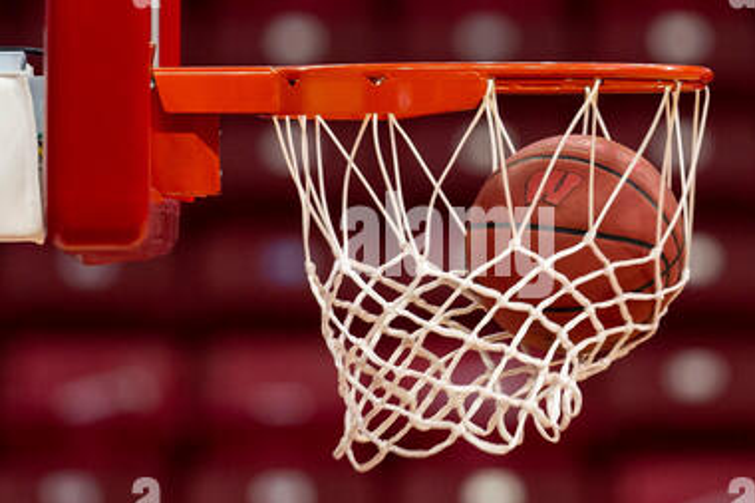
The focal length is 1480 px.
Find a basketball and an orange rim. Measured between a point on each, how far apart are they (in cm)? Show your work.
Basketball: pixel (571, 231), depth: about 163.3 cm
Orange rim: pixel (400, 86), depth: about 157.9 cm
Difference in the image plane: about 24.2 cm
Depth difference = 163.3 - 157.9 = 5.4 cm
Straight-line distance = sqrt(difference in the image plane^2 + depth difference^2) = sqrt(24.2^2 + 5.4^2) = 24.8 cm
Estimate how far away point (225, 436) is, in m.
2.226
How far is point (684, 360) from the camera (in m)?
2.207
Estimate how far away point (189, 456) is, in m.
2.234
